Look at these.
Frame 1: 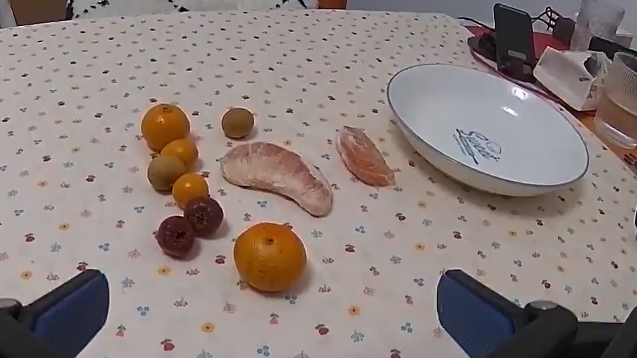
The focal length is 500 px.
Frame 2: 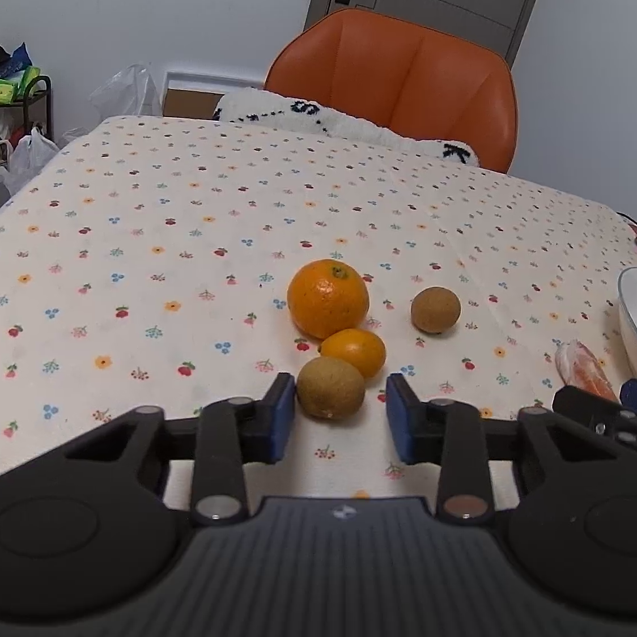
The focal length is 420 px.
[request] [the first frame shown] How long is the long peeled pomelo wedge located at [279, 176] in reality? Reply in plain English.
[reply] It's about 87 mm long.
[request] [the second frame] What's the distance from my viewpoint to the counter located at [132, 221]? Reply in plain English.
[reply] The camera is 242 mm from the counter located at [132, 221].
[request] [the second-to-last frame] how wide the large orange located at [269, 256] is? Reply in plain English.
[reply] About 44 mm across.
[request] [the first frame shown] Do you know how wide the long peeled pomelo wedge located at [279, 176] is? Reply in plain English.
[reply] Something like 37 mm.
